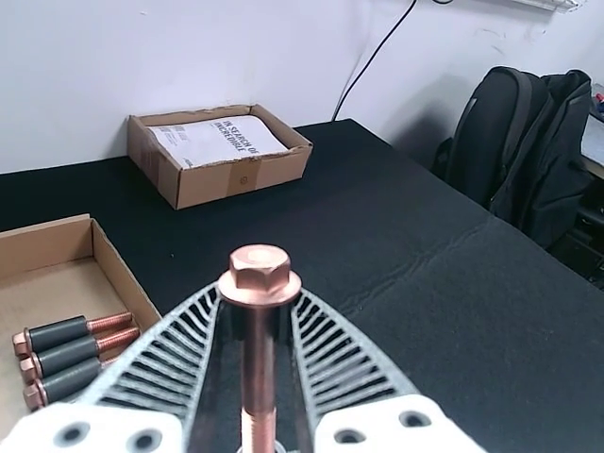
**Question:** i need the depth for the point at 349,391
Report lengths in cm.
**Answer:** About 8.4 cm.

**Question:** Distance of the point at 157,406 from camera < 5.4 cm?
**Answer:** No.

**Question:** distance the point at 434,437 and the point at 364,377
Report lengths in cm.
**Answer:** Close to 1.9 cm.

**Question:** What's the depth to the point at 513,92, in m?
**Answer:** It's 0.733 m away.

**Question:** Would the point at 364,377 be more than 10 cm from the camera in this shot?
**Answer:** No.

